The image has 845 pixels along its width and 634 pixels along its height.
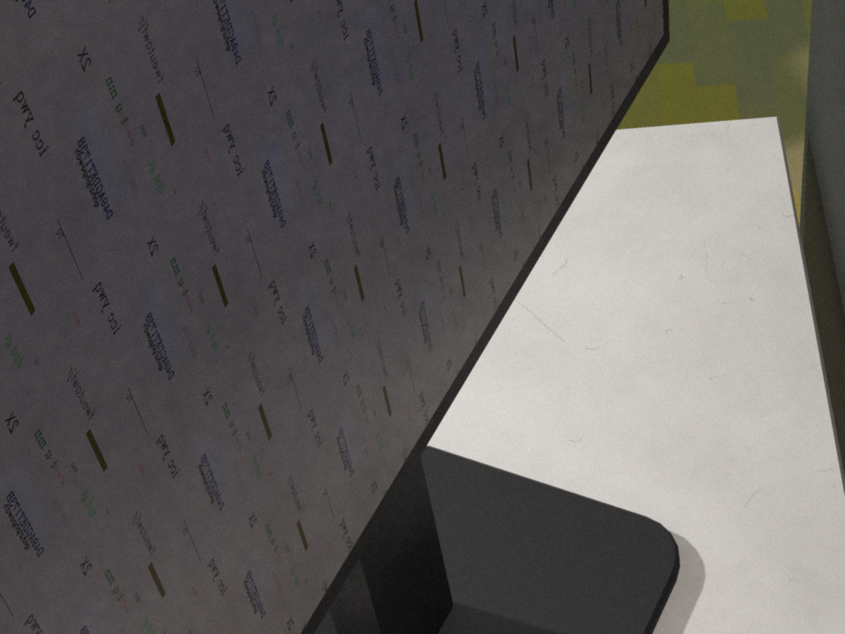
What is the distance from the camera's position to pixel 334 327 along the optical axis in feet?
1.83

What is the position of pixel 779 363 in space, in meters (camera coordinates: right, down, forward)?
(0.189, 0.025, 0.858)

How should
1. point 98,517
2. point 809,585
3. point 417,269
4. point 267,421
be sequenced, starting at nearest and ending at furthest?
point 98,517 → point 267,421 → point 417,269 → point 809,585

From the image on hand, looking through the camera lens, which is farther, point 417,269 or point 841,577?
point 841,577

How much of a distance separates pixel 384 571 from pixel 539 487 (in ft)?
0.49

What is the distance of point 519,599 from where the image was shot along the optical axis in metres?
0.77

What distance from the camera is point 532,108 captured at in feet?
2.20

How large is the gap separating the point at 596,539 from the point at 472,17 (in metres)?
0.30

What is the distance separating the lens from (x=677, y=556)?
777mm

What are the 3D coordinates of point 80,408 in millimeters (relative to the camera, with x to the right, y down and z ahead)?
(-91, 24, 434)

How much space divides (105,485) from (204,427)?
49mm

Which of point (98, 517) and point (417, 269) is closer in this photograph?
point (98, 517)

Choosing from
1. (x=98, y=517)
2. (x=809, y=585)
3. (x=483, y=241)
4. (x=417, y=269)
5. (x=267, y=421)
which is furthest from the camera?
(x=809, y=585)

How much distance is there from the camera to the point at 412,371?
0.63 m

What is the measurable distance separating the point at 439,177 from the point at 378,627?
0.21 meters

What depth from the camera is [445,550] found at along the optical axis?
2.610ft

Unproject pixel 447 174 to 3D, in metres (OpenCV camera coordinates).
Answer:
(0.009, -0.054, 0.611)

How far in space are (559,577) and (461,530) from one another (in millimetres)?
56

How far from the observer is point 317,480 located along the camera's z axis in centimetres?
57.9

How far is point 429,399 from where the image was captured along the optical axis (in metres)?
0.65

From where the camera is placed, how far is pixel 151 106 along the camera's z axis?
427mm

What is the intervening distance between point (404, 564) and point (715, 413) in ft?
0.72
